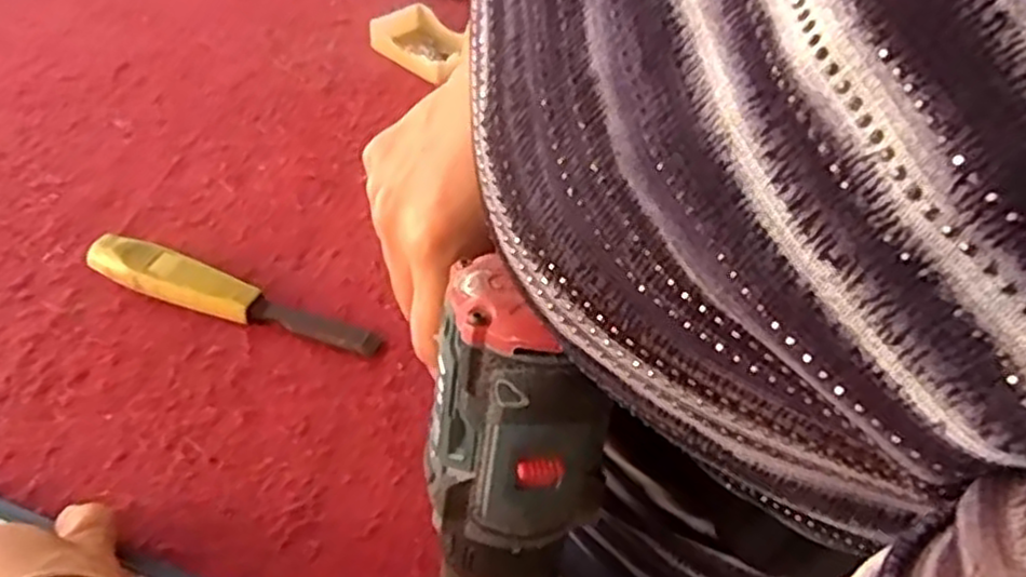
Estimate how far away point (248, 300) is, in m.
0.462
